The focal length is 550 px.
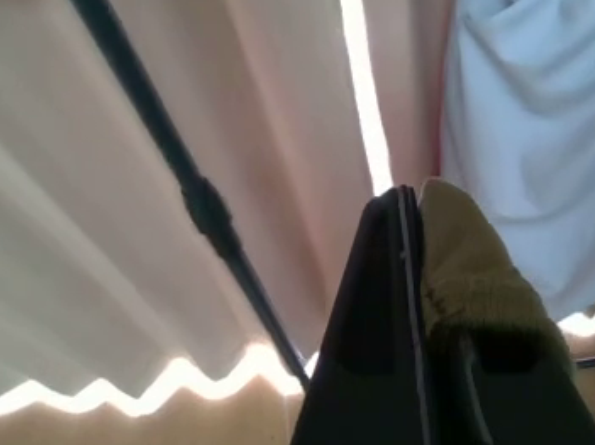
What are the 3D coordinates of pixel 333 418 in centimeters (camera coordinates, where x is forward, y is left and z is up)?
(7.8, -0.5, -2.8)

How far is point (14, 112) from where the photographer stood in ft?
2.026

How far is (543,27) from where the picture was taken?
0.429 meters

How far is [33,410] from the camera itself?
1.386 m

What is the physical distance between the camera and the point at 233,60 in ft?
2.064

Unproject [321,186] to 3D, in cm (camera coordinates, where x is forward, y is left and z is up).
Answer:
(79.0, -3.5, 5.0)

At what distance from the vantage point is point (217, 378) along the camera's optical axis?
1287 mm

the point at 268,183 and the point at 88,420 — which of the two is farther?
the point at 88,420

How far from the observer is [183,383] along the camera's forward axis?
4.358 ft

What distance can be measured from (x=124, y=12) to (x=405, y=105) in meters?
0.283

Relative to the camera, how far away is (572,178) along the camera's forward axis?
51.9 cm

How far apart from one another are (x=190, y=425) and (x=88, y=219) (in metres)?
0.686

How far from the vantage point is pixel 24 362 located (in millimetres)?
1178

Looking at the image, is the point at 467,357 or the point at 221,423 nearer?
the point at 467,357

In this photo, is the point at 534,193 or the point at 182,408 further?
the point at 182,408

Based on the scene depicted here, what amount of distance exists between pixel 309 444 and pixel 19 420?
1.521m

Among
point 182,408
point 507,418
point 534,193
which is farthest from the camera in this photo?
point 182,408

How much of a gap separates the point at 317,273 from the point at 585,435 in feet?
3.178

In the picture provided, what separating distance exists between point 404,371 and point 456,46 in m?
0.495

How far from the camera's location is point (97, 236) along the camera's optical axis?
2.602ft

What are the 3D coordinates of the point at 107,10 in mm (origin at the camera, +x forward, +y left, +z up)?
(338, 108, 122)

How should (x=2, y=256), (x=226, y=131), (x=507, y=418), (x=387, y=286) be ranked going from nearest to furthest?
(x=507, y=418) < (x=387, y=286) < (x=226, y=131) < (x=2, y=256)

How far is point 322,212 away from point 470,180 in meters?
0.283
